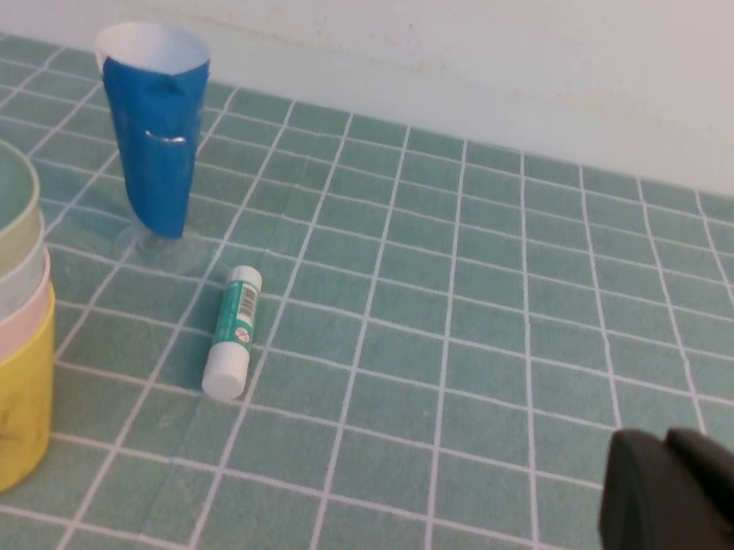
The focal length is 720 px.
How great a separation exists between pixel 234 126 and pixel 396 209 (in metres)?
0.152

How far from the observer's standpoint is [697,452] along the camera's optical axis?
0.102 metres

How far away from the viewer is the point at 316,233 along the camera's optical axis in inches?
19.11

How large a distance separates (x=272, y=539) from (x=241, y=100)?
40.1cm

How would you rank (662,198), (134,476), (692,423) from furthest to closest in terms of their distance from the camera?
1. (662,198)
2. (692,423)
3. (134,476)

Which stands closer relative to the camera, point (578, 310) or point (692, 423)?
point (692, 423)

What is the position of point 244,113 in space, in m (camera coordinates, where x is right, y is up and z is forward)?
(-0.100, 0.132, 0.593)

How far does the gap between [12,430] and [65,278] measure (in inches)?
5.83

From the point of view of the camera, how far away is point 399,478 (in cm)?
34.6

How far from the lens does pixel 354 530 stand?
0.321 meters

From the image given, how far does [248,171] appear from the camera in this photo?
0.528 metres

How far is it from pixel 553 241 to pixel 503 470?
0.715 ft

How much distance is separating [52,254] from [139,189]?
0.072 meters

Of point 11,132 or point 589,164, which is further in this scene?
point 589,164

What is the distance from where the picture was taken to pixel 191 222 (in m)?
0.469

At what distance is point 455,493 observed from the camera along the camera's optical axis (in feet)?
1.135

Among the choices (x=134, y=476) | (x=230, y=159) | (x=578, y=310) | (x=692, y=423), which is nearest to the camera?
(x=134, y=476)

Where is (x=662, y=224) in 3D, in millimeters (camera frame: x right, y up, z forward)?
(231, 39, 571)

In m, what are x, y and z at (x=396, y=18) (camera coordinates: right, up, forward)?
(0.023, 0.202, 0.575)

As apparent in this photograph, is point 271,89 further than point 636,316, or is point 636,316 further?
point 271,89

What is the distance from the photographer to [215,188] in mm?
505

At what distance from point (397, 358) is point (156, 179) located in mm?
165

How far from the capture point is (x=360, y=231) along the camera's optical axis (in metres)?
0.496
